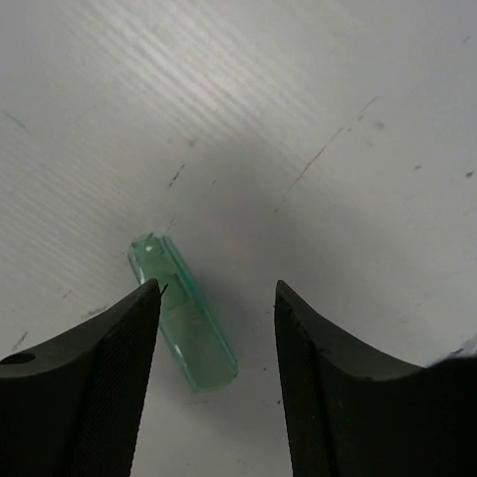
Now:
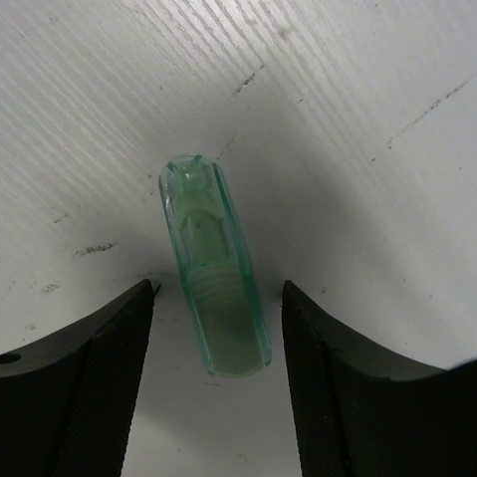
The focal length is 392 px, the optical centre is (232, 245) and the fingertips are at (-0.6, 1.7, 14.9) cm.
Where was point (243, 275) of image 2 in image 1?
[202, 311]
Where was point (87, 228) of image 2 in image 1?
[86, 298]
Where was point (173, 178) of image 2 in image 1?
[137, 252]
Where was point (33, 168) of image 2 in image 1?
[42, 262]
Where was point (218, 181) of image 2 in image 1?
[167, 248]
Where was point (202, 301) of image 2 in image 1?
[176, 336]
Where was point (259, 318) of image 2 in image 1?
[221, 341]
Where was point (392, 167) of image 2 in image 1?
[290, 214]
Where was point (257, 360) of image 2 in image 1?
[227, 374]
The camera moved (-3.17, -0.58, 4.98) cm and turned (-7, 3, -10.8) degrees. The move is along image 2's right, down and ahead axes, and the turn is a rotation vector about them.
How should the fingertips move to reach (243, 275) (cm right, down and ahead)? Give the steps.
Same point in image 1: (202, 311)
Lens distortion: small
With the camera's turn undone = (202, 311) rotated by (7, -3, 10.8) degrees = (175, 254)
Parallax in x = 175 - 243 = -68 px
Pixels from centre = 175 - 232 = -57 px
Depth = (focal length × move right - pixels from centre × move ahead) / parallax = (392 × (-3.17) - (-57) × 4.98) / (-68) = (-1242.64 - (-283.86)) / (-68) = -958.78 / (-68) = 14.1 cm
Right of the camera = (x - centre x) × depth / focal length = (243 - 232) × 14.1 / 392 = 0.4 cm
Down from the camera = (y - centre y) × depth / focal length = (275 - 245) × 14.1 / 392 = 1.1 cm
Offset = (right, down, depth) - fingertips = (0.4, 1.1, 14.1) - (-0.6, 1.7, 14.9) = (1.0, -0.6, -0.8) cm
Between the fingers? maybe
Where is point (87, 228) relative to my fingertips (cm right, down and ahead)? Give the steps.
Same point in image 1: (86, 298)
Lens distortion: small
With the camera's turn undone = (86, 298) rotated by (7, -3, 10.8) degrees = (60, 220)
Parallax in x = 60 - 87 = -27 px
Pixels from centre = 60 - 232 = -172 px
Depth = (focal length × move right - pixels from centre × move ahead) / parallax = (392 × (-3.17) - (-172) × 4.98) / (-27) = (-1242.64 - (-856.56)) / (-27) = -386.08 / (-27) = 14.3 cm
Right of the camera = (x - centre x) × depth / focal length = (87 - 232) × 14.3 / 392 = -5.3 cm
Down from the camera = (y - centre y) × depth / focal length = (228 - 245) × 14.3 / 392 = -0.6 cm
Offset = (right, down, depth) - fingertips = (-5.3, -0.6, 14.3) - (-0.6, 1.7, 14.9) = (-4.7, -2.3, -0.6) cm
Between the fingers? no
